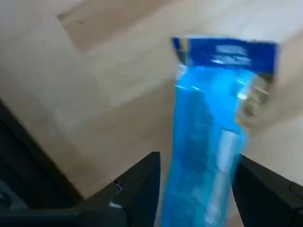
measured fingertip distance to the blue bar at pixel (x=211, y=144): 22 millimeters
